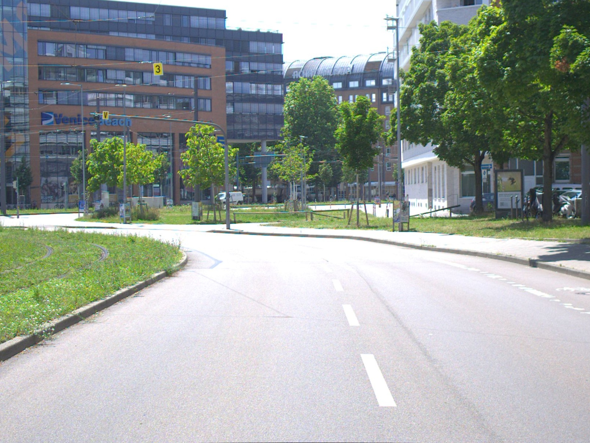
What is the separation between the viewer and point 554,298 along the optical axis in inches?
805

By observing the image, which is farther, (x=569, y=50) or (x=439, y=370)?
(x=569, y=50)

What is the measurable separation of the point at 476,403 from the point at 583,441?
4.73 ft

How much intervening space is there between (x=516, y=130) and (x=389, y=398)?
4507 centimetres

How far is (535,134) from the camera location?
53575 mm

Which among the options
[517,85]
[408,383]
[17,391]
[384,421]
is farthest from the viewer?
[517,85]

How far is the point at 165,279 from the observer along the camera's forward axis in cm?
2289

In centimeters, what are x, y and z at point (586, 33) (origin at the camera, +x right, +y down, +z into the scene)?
(679, -435, 2938)

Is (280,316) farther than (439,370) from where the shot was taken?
Yes

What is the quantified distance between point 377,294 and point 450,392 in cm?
1089

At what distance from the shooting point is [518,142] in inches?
2140

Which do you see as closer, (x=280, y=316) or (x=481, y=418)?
(x=481, y=418)

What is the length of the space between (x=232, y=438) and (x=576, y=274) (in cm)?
1983

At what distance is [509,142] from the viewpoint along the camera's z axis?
53.6 m

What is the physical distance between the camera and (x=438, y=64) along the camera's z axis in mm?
69040

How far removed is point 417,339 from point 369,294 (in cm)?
681

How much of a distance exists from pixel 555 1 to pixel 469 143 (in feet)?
97.7

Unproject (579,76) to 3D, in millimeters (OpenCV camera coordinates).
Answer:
(7439, -3772, 32983)

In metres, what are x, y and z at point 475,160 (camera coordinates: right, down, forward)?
(10.32, -3.48, 72.36)

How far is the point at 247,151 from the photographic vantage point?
77120 millimetres

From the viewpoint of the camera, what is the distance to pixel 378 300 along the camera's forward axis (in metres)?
19.7

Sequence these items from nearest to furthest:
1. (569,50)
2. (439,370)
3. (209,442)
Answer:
(209,442) → (439,370) → (569,50)

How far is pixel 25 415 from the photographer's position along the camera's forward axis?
9030 millimetres
